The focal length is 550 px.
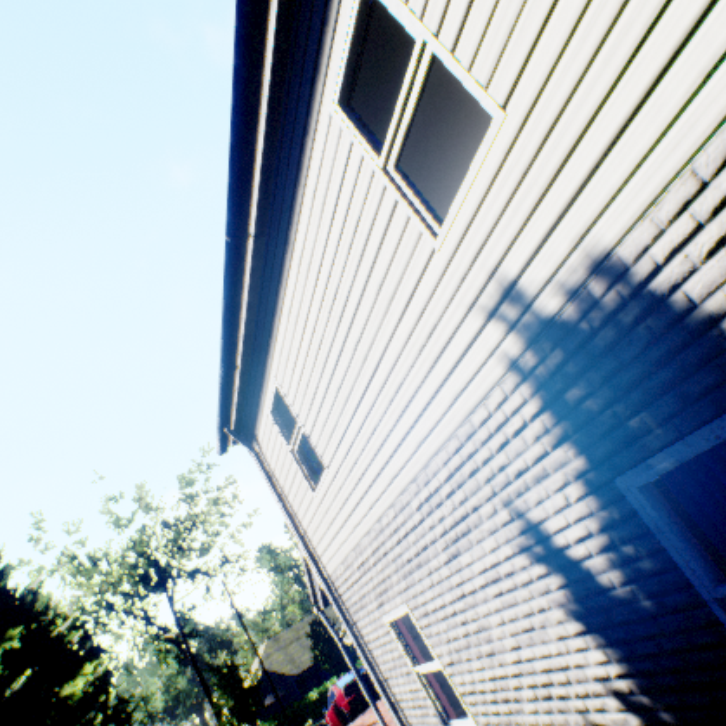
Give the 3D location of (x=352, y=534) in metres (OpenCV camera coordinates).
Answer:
(-0.14, 2.32, 7.26)

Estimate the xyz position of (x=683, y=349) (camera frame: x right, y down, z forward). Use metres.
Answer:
(1.54, -0.05, 2.76)

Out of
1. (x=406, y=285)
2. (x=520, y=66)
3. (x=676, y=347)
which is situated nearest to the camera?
(x=676, y=347)

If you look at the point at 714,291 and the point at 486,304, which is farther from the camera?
the point at 486,304

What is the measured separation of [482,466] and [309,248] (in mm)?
2795

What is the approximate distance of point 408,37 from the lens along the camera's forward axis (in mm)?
5401

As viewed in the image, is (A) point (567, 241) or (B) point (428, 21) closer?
(A) point (567, 241)

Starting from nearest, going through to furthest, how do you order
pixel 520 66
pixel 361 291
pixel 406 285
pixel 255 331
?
pixel 520 66 → pixel 406 285 → pixel 361 291 → pixel 255 331

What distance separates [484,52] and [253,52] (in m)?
2.25

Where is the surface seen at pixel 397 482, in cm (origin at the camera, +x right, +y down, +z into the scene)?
(36, 126, 569)

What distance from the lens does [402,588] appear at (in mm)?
6433

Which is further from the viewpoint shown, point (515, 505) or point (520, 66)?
point (515, 505)

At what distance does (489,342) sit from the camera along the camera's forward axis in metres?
3.89

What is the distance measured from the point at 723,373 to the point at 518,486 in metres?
1.76

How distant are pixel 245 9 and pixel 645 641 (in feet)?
17.3

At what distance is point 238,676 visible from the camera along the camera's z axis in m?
36.0

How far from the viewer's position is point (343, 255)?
17.0 feet

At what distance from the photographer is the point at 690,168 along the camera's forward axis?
2.52 meters

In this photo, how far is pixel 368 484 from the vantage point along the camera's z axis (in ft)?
20.7

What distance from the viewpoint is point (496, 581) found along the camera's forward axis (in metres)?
4.71

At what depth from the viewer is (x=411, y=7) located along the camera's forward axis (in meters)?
3.60

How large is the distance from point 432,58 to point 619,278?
1.83m

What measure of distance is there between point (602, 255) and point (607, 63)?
853mm
